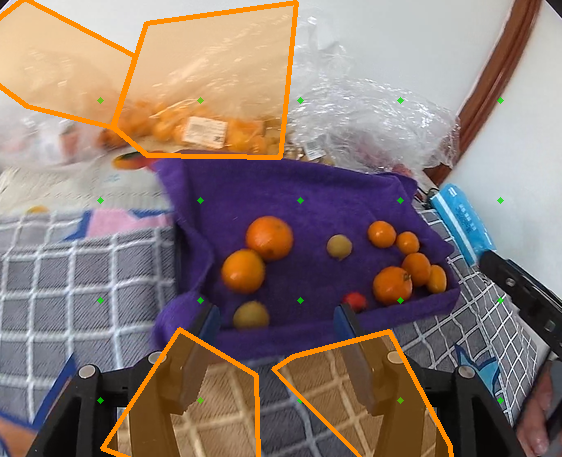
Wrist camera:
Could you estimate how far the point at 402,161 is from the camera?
18.6 in.
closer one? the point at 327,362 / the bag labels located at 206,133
The point at 327,362.
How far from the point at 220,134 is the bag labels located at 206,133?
0.8 in.
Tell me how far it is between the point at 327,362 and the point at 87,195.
11.4 in.
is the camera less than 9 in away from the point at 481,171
Nope.
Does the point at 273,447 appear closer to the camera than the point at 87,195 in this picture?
Yep.
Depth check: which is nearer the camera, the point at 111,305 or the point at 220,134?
The point at 111,305.
